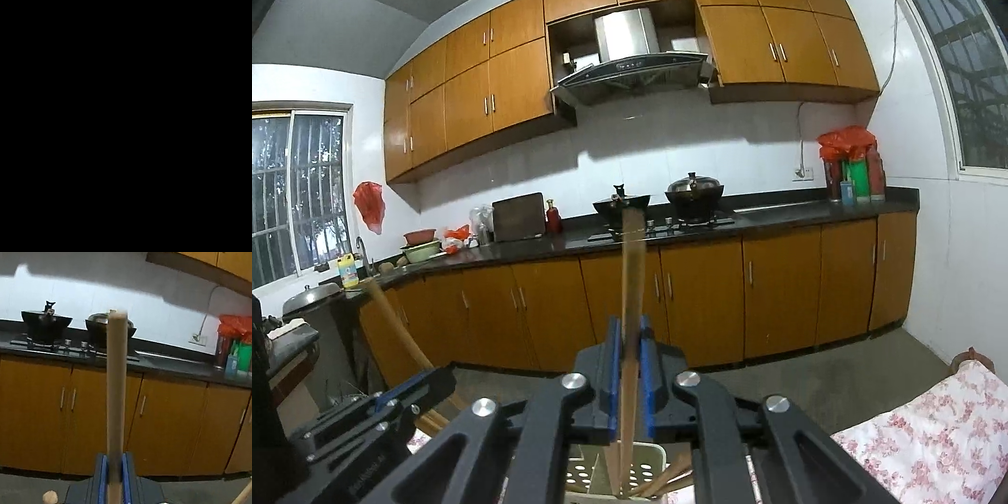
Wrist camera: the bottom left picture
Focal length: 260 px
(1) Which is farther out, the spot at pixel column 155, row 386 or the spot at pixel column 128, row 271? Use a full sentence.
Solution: When the spot at pixel column 155, row 386 and the spot at pixel column 128, row 271 are compared by camera distance, the farther is the spot at pixel column 128, row 271.
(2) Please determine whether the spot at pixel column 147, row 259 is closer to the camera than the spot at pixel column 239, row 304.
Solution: Yes.
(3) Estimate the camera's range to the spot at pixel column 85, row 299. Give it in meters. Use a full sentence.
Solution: Measured from the camera, the spot at pixel column 85, row 299 is 1.76 m away.
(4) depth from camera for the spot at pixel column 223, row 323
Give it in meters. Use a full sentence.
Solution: Relative to the camera, the spot at pixel column 223, row 323 sits at a depth of 2.00 m.
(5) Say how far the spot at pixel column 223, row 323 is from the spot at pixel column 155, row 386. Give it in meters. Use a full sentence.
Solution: The straight-line distance between the spot at pixel column 223, row 323 and the spot at pixel column 155, row 386 is 1.01 m.
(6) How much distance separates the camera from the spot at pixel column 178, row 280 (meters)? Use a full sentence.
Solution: From where the picture was taken, the spot at pixel column 178, row 280 is about 1.90 m away.
